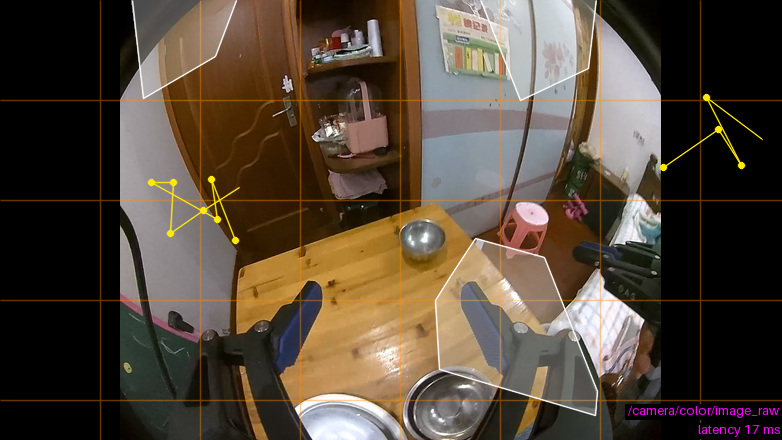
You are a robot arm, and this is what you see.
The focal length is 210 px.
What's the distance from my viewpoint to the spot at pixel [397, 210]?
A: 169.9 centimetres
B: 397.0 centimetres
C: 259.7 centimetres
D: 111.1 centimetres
D

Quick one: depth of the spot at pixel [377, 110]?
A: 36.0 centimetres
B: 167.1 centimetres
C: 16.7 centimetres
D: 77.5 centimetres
D

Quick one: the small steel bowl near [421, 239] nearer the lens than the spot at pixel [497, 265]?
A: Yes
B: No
A

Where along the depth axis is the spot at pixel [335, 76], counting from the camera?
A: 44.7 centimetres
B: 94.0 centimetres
B

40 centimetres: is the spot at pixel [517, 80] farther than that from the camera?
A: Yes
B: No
A

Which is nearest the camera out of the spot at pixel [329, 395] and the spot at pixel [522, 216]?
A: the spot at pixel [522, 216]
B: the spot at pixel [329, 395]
B

